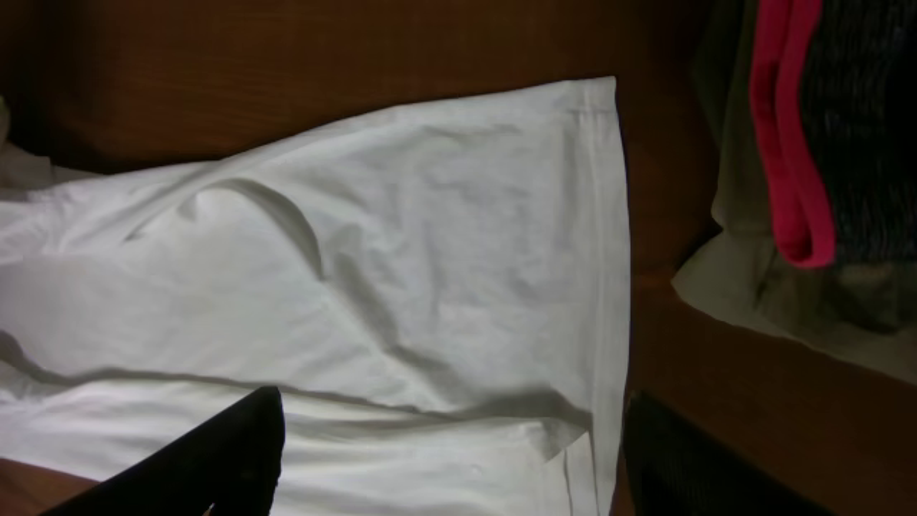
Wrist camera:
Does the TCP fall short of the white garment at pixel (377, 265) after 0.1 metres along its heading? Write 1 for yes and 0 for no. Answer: 1
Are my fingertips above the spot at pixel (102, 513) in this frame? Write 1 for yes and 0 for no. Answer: 1
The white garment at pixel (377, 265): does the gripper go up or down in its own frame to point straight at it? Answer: down
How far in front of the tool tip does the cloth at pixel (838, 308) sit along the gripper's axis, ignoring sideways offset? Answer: about 0.142 metres
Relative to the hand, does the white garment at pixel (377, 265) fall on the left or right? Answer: left
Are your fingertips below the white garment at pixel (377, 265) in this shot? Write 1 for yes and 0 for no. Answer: 1
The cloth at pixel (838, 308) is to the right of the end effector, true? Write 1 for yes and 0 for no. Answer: 1
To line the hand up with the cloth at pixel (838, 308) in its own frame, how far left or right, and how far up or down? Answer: 0.205 metres to the right, 0.057 metres down
